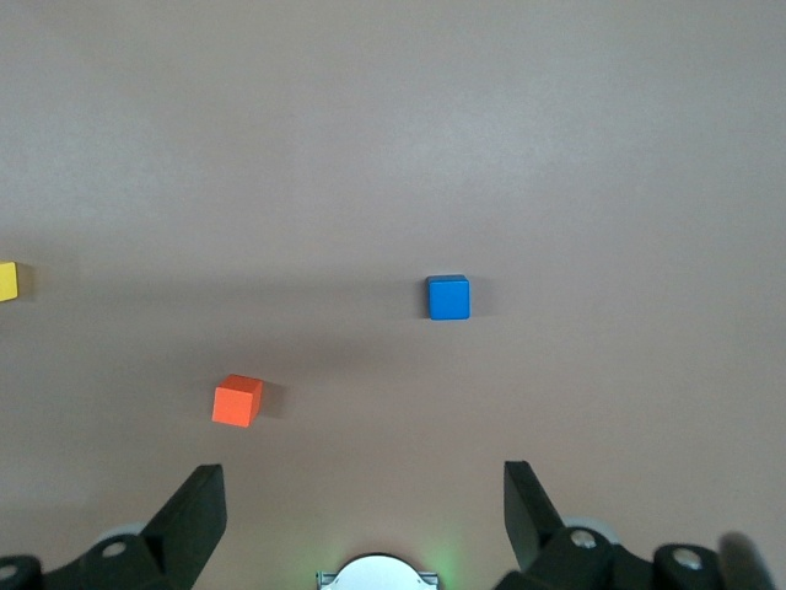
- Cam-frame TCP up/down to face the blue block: Up.
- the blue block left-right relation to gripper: Right.
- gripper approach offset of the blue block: 43 cm.
